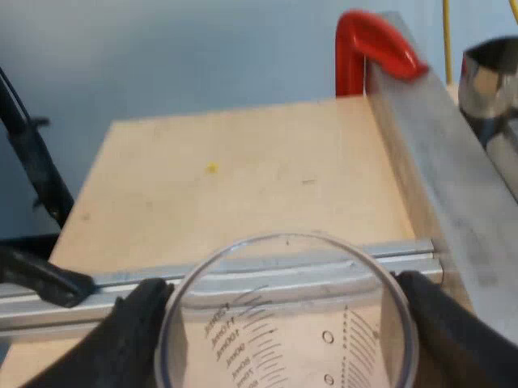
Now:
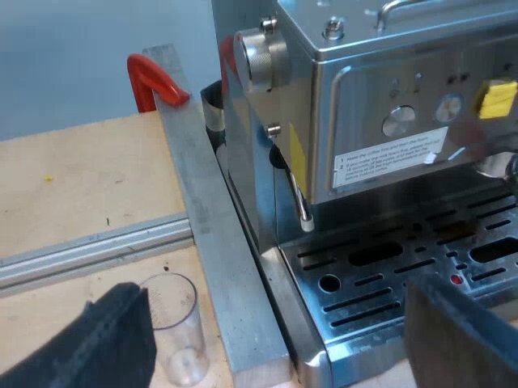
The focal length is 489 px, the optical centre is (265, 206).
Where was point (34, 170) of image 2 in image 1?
[195, 156]
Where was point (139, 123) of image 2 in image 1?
[339, 109]
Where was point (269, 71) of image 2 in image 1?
out of view
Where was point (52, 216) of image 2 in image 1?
[209, 218]
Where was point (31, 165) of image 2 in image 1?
[193, 149]
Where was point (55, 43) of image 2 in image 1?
[236, 33]
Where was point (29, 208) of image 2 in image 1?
[181, 203]
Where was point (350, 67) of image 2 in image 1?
out of view
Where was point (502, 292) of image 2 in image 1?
out of view
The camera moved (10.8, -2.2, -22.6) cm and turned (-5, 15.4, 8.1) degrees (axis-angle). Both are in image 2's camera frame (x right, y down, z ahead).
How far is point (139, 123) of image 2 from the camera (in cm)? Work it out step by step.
Match in image 1: (339, 109)
Lens distortion: small
Corrected for the turn = (339, 109) rotated by (5, -15.4, -8.1) degrees = (189, 63)
Shift in y = 63 - 123 = -60 px
Pixels from centre = 63 - 206 = -143 px
Depth = (focal length * move down - pixels from centre * move ahead) / shift = (489 * (-2.2) - (-143) * (-22.6)) / (-60) = (-1075.8 - 3231.8) / (-60) = -4307.6 / (-60) = 71.8 cm
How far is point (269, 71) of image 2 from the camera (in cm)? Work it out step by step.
Match in image 1: out of view, so can't triangulate
Depth by eye: about 29.0 cm
